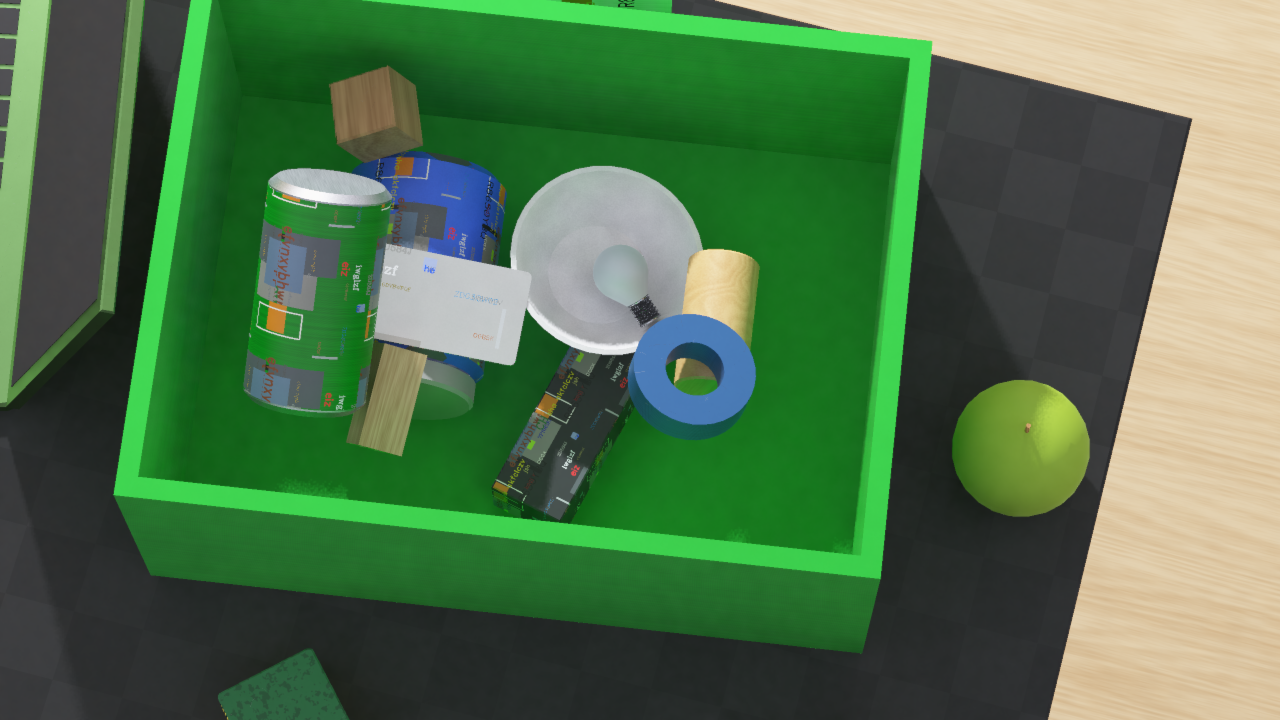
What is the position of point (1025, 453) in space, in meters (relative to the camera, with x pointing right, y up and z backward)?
(0.211, -0.051, -2.201)

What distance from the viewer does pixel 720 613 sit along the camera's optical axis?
2187 mm

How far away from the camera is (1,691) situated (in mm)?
2231

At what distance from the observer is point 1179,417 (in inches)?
127.61

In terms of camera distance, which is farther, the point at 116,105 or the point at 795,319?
the point at 795,319

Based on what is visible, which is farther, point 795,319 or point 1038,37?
point 1038,37

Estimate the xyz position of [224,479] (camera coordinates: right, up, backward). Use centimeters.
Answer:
(-23.4, -6.7, -226.4)

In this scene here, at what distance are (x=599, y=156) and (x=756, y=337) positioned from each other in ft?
0.464

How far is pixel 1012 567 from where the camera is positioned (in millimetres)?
2253

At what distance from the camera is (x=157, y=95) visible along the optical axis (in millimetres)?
2335

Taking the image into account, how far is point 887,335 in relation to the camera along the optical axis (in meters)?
2.115

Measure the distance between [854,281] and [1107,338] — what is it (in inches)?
5.82

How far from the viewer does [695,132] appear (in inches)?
90.83

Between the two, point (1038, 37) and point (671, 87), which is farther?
point (1038, 37)

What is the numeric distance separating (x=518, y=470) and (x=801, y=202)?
23.8cm

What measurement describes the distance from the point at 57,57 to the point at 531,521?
42.8cm

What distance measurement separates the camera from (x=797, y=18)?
3.343m

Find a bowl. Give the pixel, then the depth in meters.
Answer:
[578,237], 2.253 meters

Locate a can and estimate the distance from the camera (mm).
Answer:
(317, 292), 2115 mm
